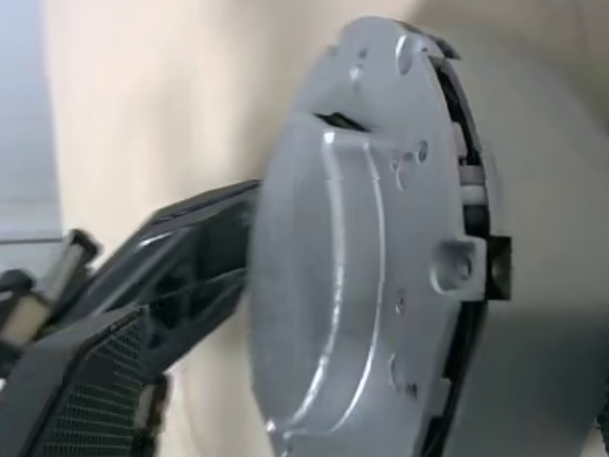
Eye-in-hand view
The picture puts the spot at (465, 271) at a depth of 7.5 cm.
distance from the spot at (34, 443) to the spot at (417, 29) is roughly 6.9 cm
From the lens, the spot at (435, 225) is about 7.8 cm away.
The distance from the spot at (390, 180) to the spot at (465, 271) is 1.9 cm.
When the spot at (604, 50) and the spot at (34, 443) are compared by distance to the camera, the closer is the spot at (34, 443).
